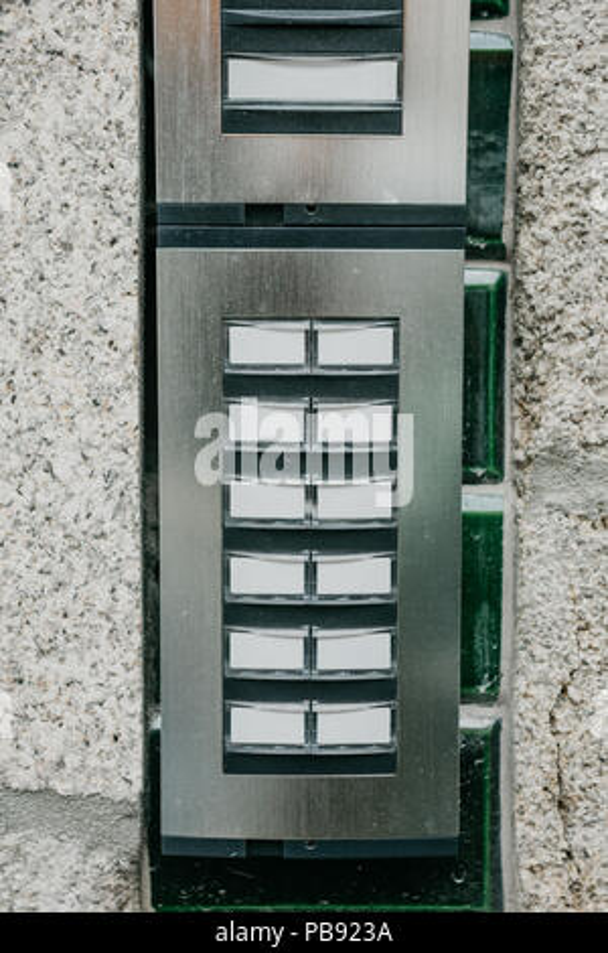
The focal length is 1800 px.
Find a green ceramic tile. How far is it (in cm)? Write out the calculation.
Location: (351, 876)
Edges: (153, 893), (497, 840)
Size in the image = √((497 − 153)² + (893 − 840)²) = 348 px
Physical size ≈ 15.5 cm
Depth = focal length × physical size / size in the image = 1800 × 15.5 / 348 = 80.2 cm
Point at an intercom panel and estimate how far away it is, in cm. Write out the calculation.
Location: (311, 546)
Edges: (201, 5), (305, 850)
Size in the image = √((305 − 201)² + (850 − 5)²) = 851 px
Physical size ≈ 36.2 cm
Depth = focal length × physical size / size in the image = 1800 × 36.2 / 851 = 76.6 cm
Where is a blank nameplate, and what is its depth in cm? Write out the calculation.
Location: (313, 80)
Edges: (228, 80), (398, 82)
Size in the image = √((398 − 228)² + (82 − 80)²) = 170 px
Physical size ≈ 7.0 cm
Depth = focal length × physical size / size in the image = 1800 × 7.0 / 170 = 74.1 cm
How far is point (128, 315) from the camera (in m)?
0.761
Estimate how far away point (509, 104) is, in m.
0.771
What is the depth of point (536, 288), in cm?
76.6
